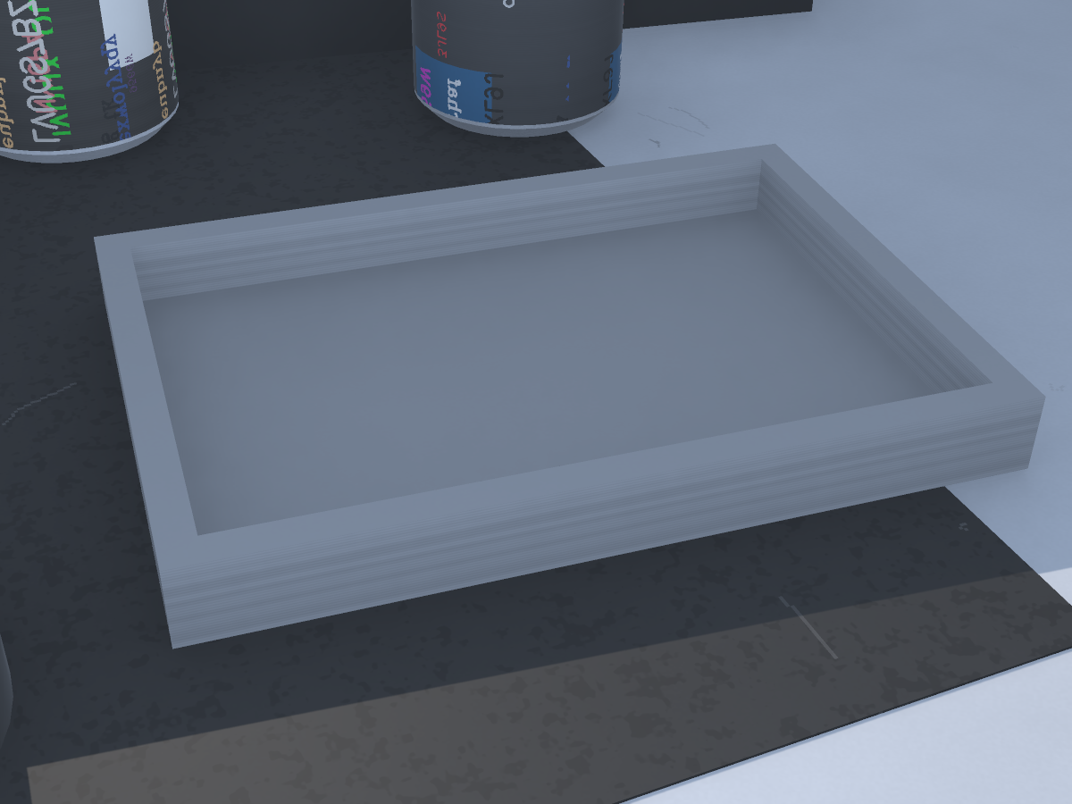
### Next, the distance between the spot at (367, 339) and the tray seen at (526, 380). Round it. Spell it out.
three centimetres

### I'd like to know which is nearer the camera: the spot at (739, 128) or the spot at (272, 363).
the spot at (272, 363)

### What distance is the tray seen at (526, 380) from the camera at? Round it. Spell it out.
twenty-eight centimetres

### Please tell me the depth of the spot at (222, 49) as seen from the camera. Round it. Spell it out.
forty-one centimetres

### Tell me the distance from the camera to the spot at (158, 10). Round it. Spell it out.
thirty-six centimetres

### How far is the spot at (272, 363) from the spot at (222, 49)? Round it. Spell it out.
fifteen centimetres

